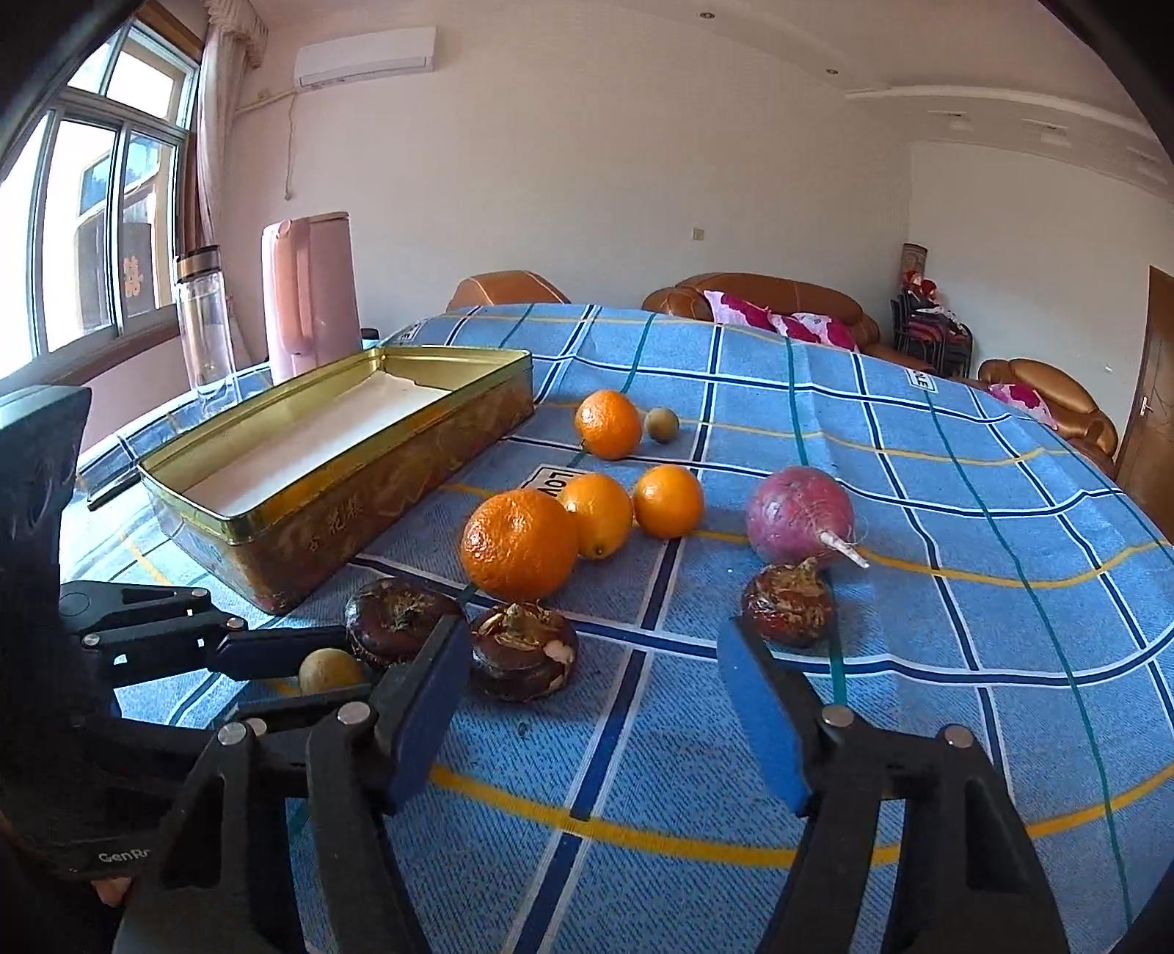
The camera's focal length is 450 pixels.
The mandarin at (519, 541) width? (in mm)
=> My estimate is 46 millimetres.
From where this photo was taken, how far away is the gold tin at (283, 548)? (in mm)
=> Roughly 162 millimetres from the viewpoint.
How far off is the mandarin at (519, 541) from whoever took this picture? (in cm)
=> It's roughly 16.7 centimetres from the lens.
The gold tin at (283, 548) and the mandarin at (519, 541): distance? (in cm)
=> They're about 10.8 centimetres apart.
